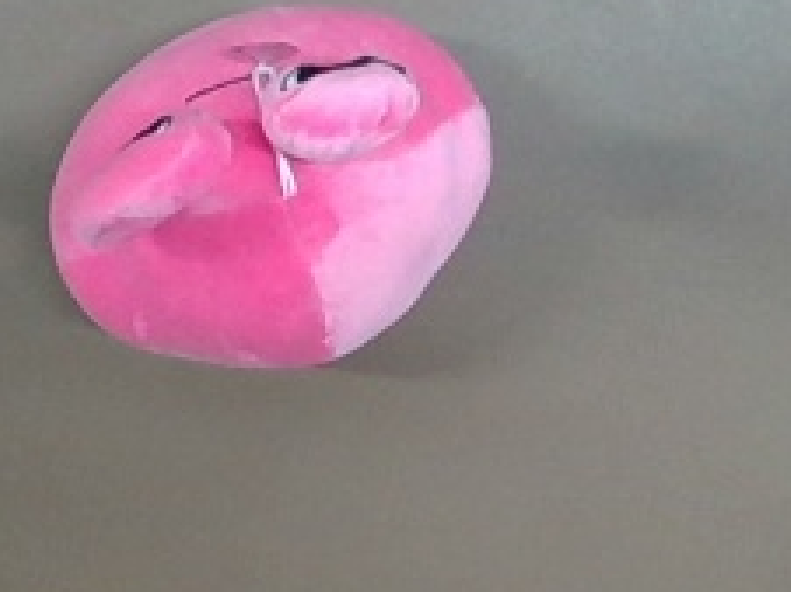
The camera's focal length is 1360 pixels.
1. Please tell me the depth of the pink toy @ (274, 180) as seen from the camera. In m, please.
0.503
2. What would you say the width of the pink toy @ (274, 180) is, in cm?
18.1
